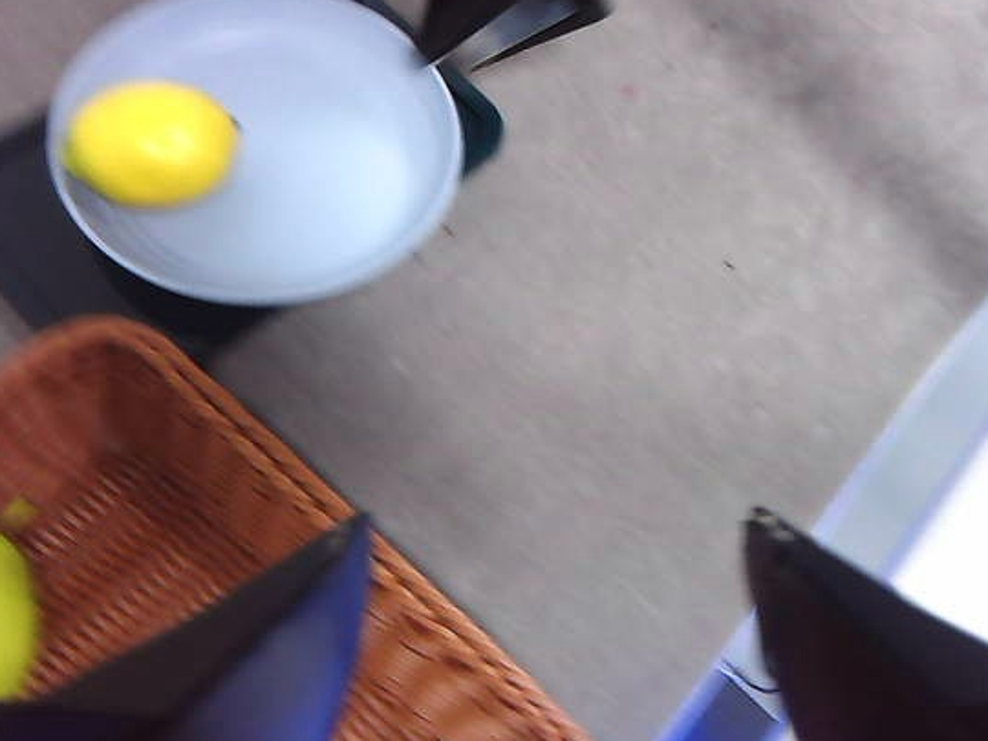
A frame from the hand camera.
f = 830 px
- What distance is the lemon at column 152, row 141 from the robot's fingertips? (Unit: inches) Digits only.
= 13.9
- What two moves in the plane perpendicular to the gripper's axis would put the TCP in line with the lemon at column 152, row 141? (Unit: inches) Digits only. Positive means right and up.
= -7.6, 1.4
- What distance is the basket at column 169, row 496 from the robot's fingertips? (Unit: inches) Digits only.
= 11.8
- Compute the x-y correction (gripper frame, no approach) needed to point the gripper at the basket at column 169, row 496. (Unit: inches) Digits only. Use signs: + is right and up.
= -6.9, -4.4
